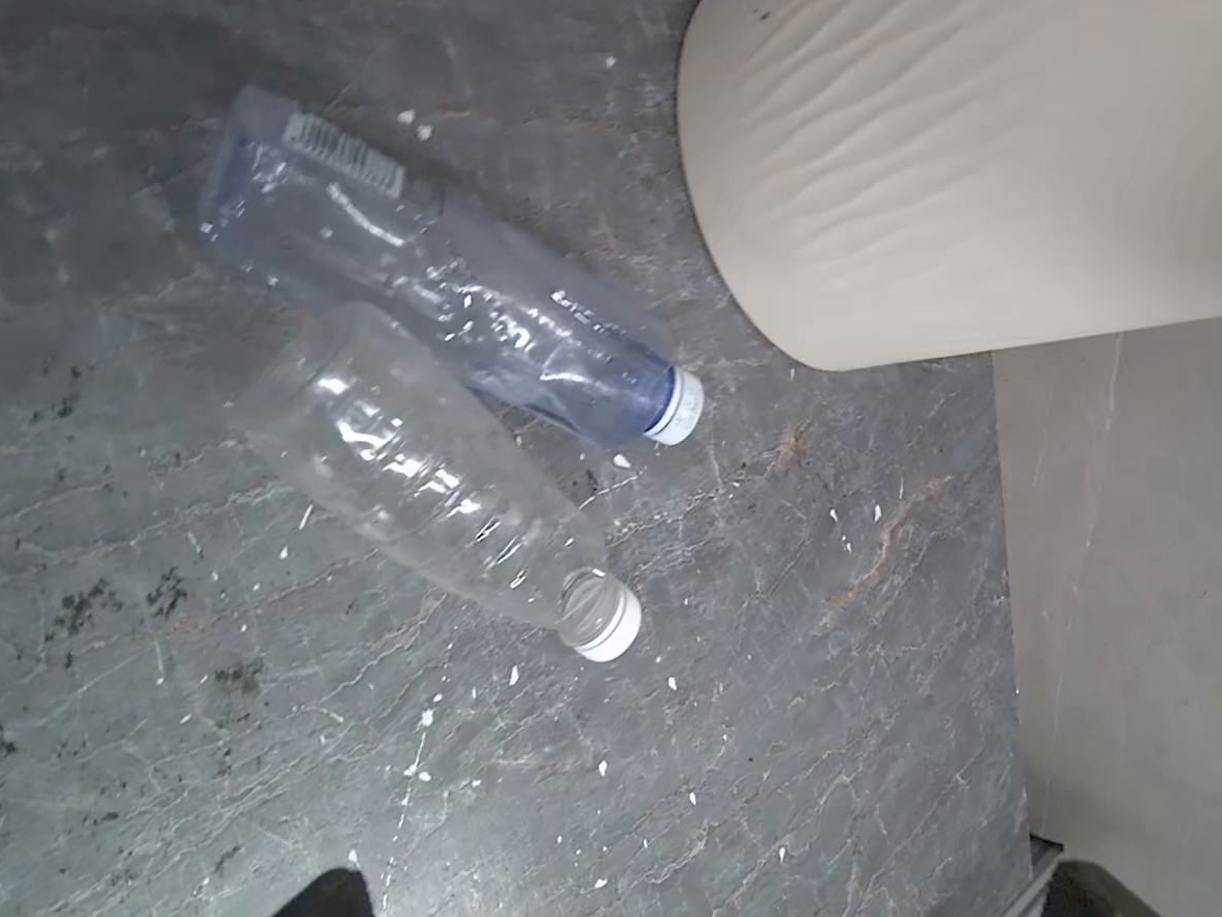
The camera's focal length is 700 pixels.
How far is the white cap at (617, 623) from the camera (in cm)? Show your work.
Real span ≈ 3.1 cm
Opposite edges: (588, 660), (637, 598)
Apparent span = √((637 - 588)² + (660 - 598)²) = 79 px
Depth = focal length · real span / apparent span = 700 · 3.1 / 79 = 27.5 cm
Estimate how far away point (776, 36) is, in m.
0.300
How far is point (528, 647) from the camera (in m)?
0.293
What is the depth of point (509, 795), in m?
0.286
